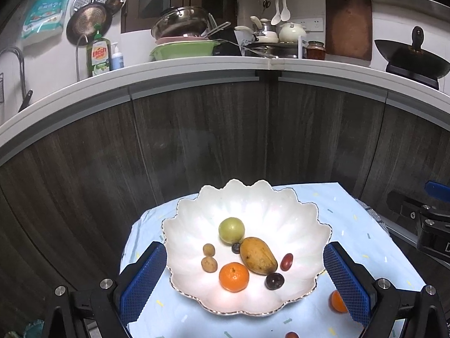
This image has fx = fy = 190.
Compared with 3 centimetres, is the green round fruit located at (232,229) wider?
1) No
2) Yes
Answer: 2)
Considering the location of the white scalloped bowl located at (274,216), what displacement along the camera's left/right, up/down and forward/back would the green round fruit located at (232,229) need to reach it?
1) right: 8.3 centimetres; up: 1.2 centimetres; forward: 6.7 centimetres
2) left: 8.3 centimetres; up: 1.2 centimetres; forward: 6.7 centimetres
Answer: 1)
